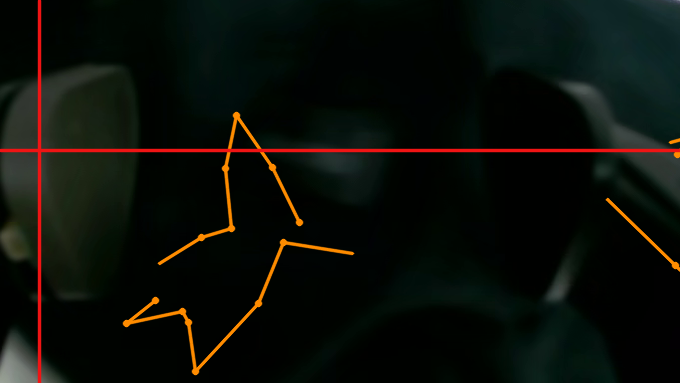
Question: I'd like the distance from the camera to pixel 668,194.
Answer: ~2.7 inches

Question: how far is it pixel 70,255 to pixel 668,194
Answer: ~3.1 inches

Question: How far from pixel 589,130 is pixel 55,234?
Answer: ~3.0 inches

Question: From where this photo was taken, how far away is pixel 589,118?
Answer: ~3.1 inches

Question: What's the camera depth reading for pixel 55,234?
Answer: ~2.9 inches

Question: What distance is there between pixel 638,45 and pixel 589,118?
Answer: ~4.0 inches

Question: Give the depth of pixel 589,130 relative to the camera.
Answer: ~3.0 inches

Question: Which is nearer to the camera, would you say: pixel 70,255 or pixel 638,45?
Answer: pixel 70,255

